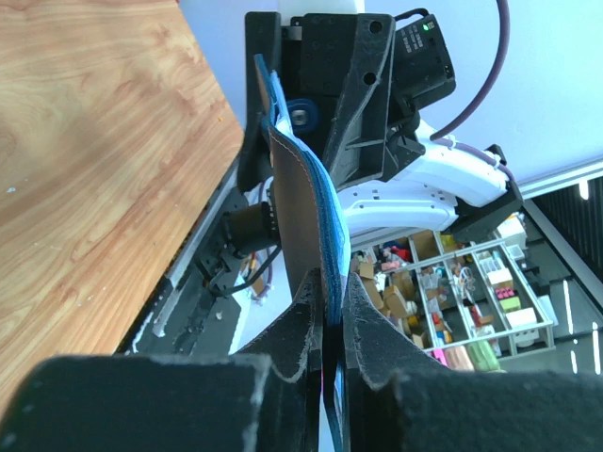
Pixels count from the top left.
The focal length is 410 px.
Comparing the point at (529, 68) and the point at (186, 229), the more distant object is the point at (529, 68).
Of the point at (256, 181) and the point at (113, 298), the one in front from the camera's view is the point at (256, 181).
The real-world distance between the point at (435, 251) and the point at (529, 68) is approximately 482.3 centimetres.
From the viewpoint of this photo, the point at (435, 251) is 525.3 centimetres away.
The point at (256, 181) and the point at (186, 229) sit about 27.4 centimetres from each other.
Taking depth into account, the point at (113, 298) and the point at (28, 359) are 8.5 centimetres apart.
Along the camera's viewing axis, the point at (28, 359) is 27.1 centimetres out.
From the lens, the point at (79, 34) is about 41.7 centimetres away.
